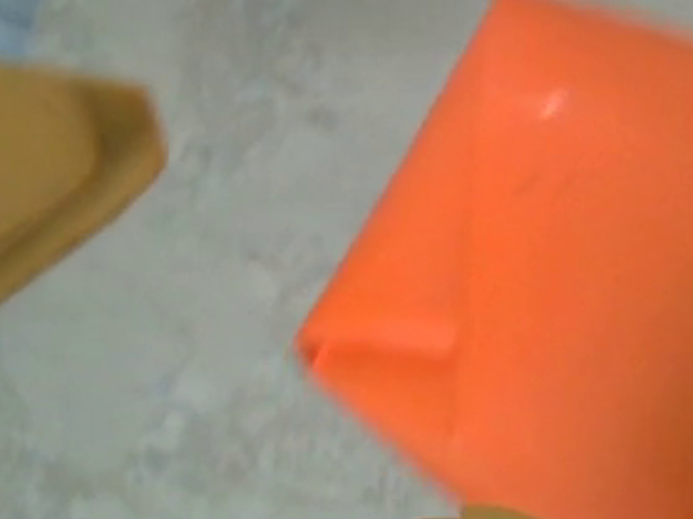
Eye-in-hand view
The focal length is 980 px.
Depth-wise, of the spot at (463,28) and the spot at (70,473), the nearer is the spot at (463,28).
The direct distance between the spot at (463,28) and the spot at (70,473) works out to 28.1 cm.
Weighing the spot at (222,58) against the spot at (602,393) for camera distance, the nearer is the spot at (602,393).
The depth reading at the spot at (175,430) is 43.0 cm.
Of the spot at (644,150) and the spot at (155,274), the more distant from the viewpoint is the spot at (155,274).
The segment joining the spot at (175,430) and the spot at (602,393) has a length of 33.5 cm.
